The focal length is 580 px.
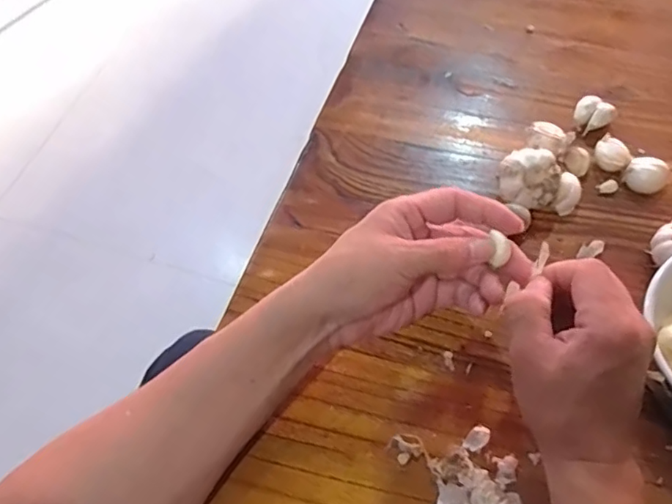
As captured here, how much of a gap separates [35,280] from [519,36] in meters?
1.307

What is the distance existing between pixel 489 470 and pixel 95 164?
57.59 inches

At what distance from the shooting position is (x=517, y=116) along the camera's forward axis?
0.551m

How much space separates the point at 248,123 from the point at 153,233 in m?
0.409

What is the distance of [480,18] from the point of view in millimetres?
624

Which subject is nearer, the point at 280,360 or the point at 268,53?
the point at 280,360

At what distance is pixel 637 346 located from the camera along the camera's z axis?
1.020ft

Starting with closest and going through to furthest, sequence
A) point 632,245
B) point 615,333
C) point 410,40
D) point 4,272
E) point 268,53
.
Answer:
point 615,333
point 632,245
point 410,40
point 4,272
point 268,53

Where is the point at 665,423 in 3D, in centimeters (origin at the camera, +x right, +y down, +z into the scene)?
(23.4, 12.2, 38.3)

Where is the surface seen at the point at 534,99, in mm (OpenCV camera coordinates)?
(195, -148, 559)

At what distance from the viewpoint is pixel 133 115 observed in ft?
5.444

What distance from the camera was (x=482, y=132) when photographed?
54.7cm

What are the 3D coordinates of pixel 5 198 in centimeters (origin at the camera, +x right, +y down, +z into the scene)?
(-82.0, -12.9, 152.5)

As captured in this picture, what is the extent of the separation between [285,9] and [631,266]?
168.8 centimetres

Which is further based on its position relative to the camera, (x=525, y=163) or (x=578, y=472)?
(x=525, y=163)

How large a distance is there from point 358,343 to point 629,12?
462 mm

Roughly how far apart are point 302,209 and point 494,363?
0.696 feet

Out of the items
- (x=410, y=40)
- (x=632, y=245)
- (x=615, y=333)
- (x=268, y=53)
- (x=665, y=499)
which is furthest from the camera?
(x=268, y=53)

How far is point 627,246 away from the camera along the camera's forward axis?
0.460m

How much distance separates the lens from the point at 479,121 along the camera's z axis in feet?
1.818

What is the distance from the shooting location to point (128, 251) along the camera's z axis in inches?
61.16

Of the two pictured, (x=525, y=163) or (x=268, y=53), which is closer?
(x=525, y=163)

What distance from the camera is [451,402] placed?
412 millimetres
